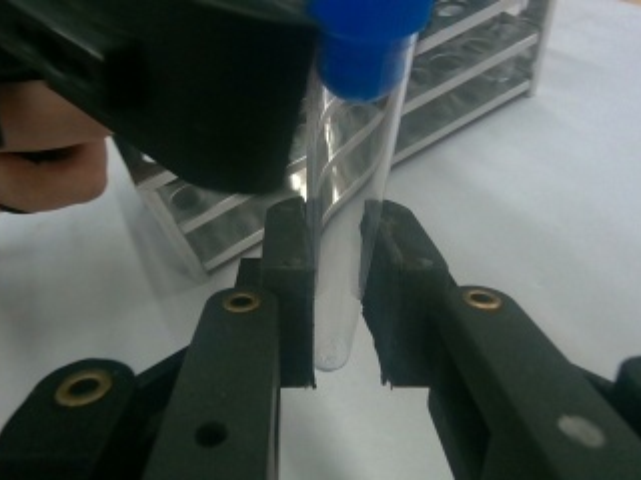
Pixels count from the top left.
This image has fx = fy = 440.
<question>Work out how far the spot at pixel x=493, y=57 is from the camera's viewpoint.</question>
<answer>About 24.9 centimeters.</answer>
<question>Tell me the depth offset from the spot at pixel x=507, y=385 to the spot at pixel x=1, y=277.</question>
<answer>About 20.1 centimeters.</answer>
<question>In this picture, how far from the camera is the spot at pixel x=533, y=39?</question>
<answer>About 25.6 centimeters.</answer>
